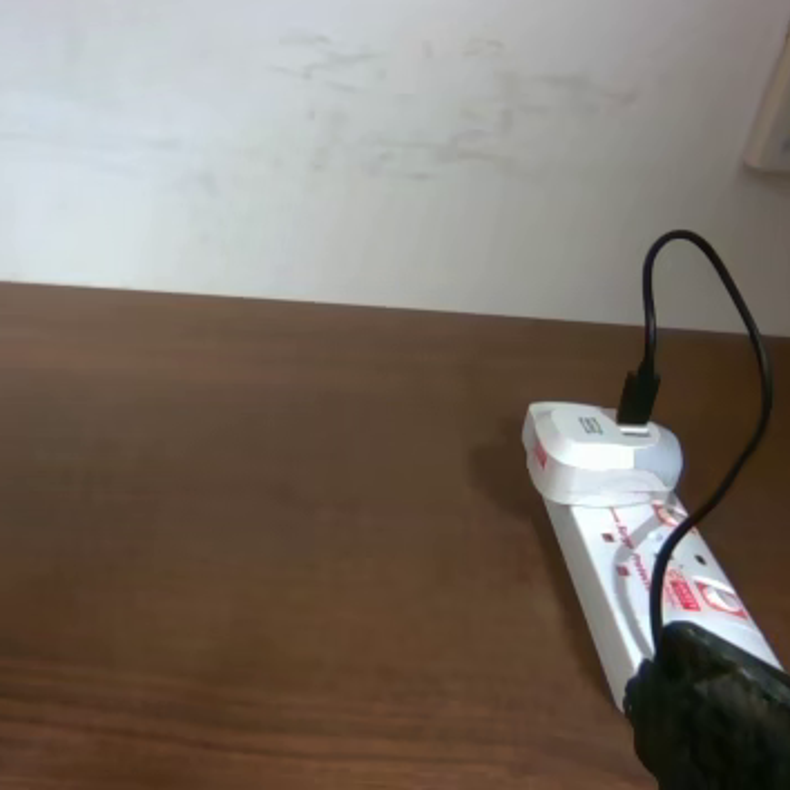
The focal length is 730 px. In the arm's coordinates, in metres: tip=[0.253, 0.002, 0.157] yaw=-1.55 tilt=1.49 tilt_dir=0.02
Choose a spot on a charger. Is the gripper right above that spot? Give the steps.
Charger: at (643, 400)
Where the gripper would land: below the picture
Gap right in the picture ≈ 0.169 m
Gap up in the picture ≈ 0.246 m
Picture right, in the arm's axes = (cos(yaw), sin(yaw)) = (cos(-1.55), sin(-1.55)) = (0.021, -1.000)
Picture up, in the arm's axes = (-sin(yaw), cos(yaw)) = (1.000, 0.021)
Move = gap right × picture right + gap up × picture up = 0.169 × (0.021, -1.000) + 0.246 × (1.000, 0.021) = (0.250, -0.164) m
New position = tip + move = (0.253, 0.002) + (0.250, -0.164) = (0.503, -0.162) m
Length of the move = √(0.250² + (-0.164)²) = 0.299 m
Lined up (within 0.02 m)? 0.299 ≥ 0.02, so no
